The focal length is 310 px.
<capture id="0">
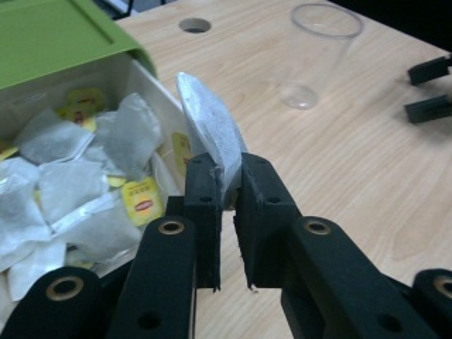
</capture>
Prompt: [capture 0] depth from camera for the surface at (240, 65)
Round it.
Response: Roughly 41 cm from the viewpoint.

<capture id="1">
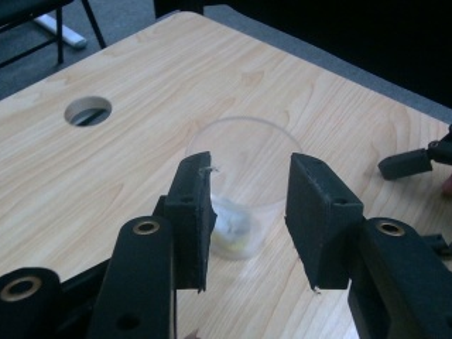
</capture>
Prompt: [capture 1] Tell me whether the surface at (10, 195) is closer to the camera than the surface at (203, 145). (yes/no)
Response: no

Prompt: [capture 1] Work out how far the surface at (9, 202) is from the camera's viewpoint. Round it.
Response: 26 cm.

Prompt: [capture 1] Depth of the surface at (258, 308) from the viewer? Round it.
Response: The surface at (258, 308) sits about 22 cm away.

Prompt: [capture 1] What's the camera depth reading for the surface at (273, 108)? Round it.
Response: It's roughly 35 cm from the lens.

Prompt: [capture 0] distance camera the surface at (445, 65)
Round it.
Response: Approximately 39 cm.

